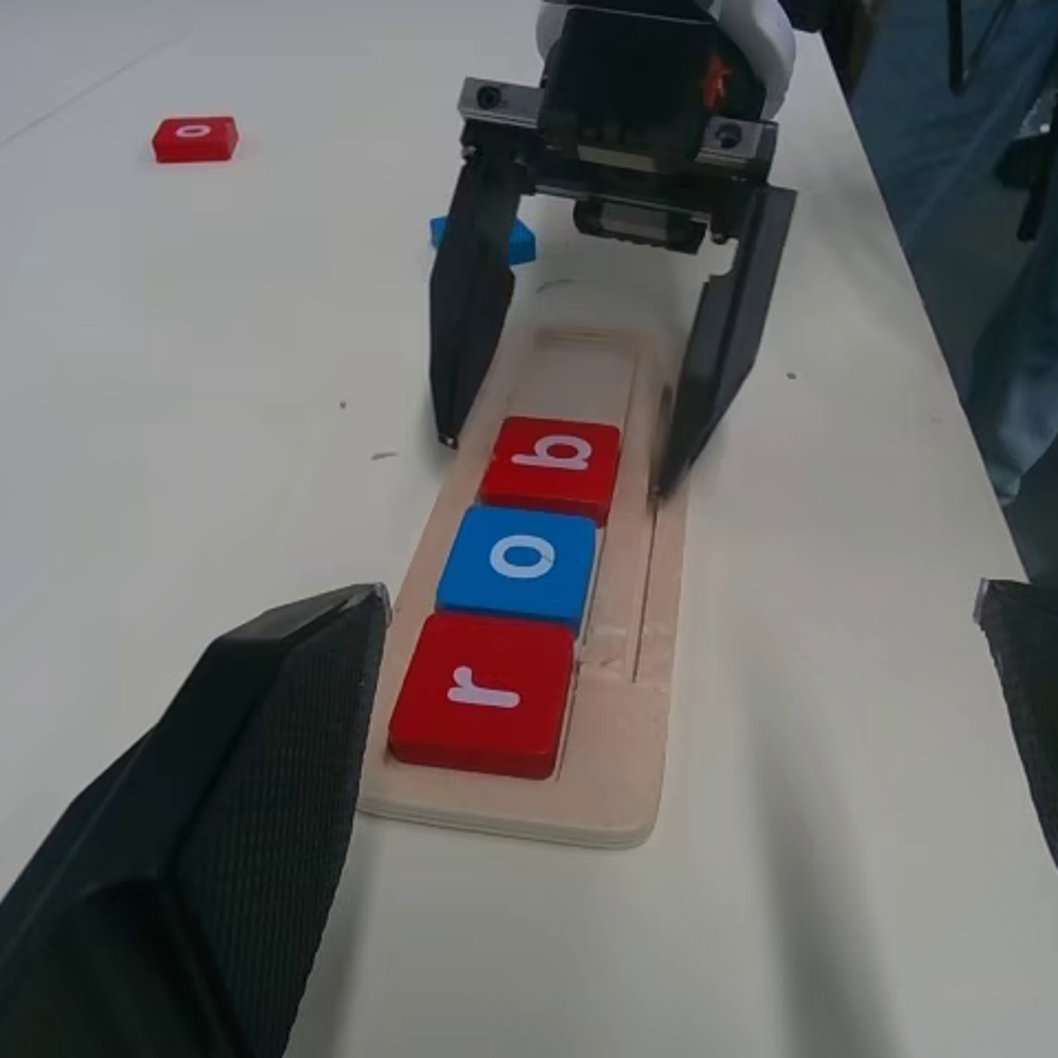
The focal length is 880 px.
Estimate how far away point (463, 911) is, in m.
0.149
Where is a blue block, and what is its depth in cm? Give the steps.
Pixel: (519, 563)
Edges: (450, 552), (589, 577)
Apparent size = √((589 − 450)² + (577 − 552)²) = 141 px
True size ≈ 3.1 cm
Distance from the camera = focal length × true size ÷ apparent size = 880 × 3.1 ÷ 141 = 19.3 cm
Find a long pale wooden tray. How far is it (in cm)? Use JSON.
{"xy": [594, 375], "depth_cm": 26.1}
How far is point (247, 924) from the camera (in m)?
0.066
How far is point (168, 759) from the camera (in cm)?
6.4
